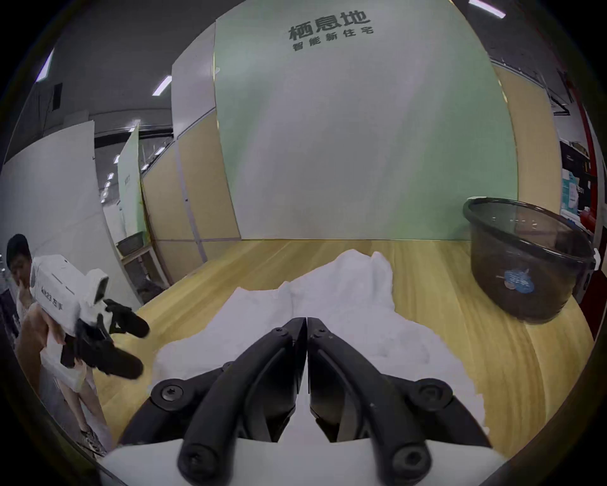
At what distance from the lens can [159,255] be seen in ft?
4.956

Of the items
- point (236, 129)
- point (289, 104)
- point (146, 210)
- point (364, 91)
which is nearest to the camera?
point (364, 91)

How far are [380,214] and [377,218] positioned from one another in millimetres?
17

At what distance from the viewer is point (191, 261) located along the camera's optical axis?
1.163m

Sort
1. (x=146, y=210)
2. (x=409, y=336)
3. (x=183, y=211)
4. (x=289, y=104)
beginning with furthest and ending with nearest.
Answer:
1. (x=146, y=210)
2. (x=183, y=211)
3. (x=289, y=104)
4. (x=409, y=336)

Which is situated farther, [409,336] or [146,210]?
[146,210]

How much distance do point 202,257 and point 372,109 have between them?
119.2 centimetres

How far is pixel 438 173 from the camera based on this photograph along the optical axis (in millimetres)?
404

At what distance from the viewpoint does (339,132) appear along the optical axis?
19.00 inches

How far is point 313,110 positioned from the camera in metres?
0.482

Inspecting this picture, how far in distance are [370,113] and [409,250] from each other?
1.387ft

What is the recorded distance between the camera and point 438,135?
0.361 metres

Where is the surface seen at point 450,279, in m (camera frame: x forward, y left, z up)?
(0.303, -0.323, -0.078)

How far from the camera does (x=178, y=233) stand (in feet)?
3.640

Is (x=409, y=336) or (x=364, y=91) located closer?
(x=409, y=336)

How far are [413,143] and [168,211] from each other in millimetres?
1483

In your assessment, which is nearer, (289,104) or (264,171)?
(289,104)

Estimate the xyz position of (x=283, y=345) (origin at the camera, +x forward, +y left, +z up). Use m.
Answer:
(0.078, 0.010, -0.049)

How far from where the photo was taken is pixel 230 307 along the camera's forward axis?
351 millimetres

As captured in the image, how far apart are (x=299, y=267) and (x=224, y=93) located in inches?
32.03

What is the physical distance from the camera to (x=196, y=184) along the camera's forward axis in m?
0.832

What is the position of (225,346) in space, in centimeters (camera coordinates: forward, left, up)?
(25.7, 13.3, -17.6)

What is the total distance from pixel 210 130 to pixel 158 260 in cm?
162.6
